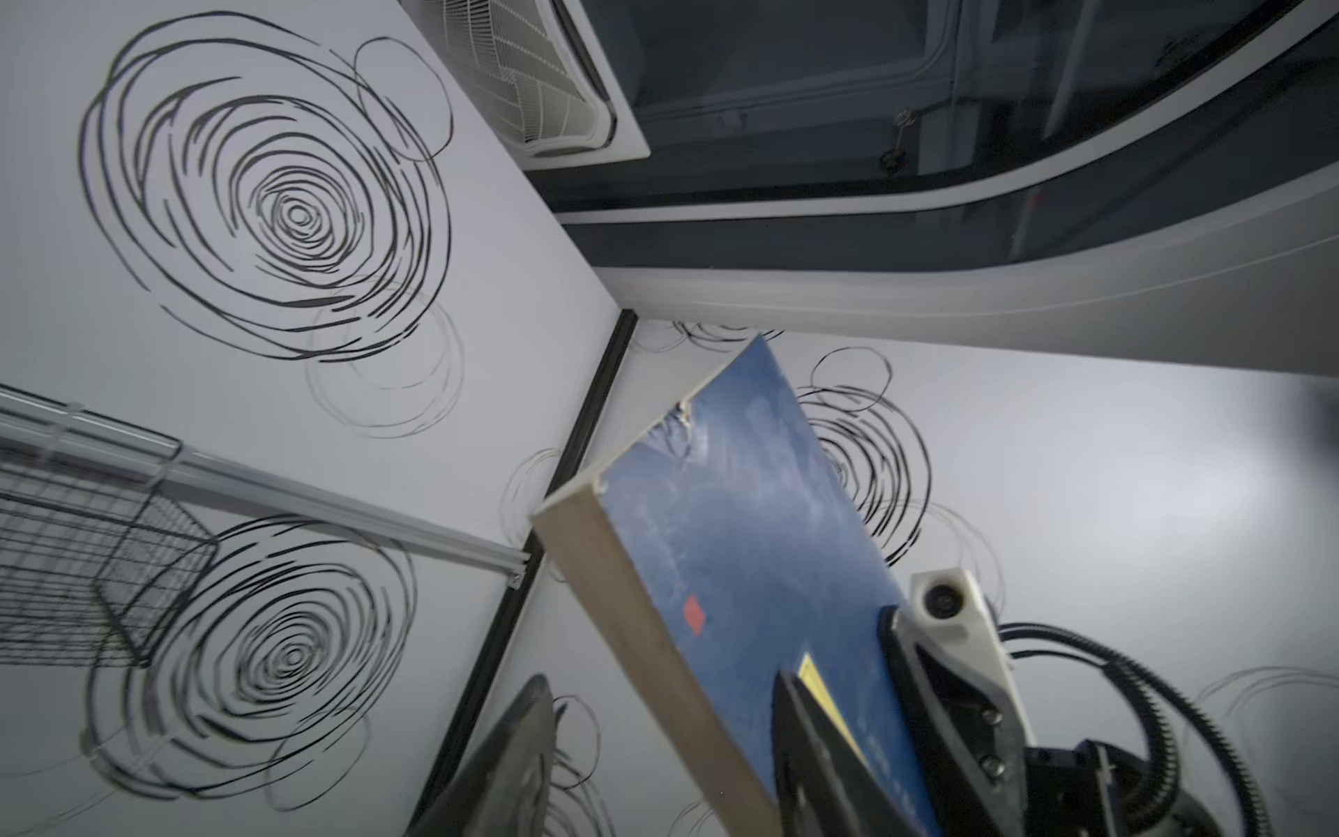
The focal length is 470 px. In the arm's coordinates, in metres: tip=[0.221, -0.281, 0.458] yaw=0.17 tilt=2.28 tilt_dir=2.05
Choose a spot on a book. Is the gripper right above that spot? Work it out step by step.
Book: pixel (740, 552)
Spot straight below the gripper: (660, 696)
Gap right in the picture ≈ 0.011 m
Gap up in the picture ≈ 0.024 m
Picture right, in the arm's axes = (cos(yaw), sin(yaw)) = (cos(0.17), sin(0.17)) = (0.986, 0.169)
Picture up, in the arm's axes = (-sin(yaw), cos(yaw)) = (-0.169, 0.986)
Move = gap right * picture right + gap up * picture up = 0.011 * (0.986, 0.169) + 0.024 * (-0.169, 0.986) = (0.007, 0.026) m
New position = tip + move = (0.221, -0.281) + (0.007, 0.026) = (0.228, -0.255) m
Distance to move = sqrt(0.007^2 + 0.026^2) = 0.027 m
Lined up (within 0.02 m)? 0.027 >= 0.02, so no
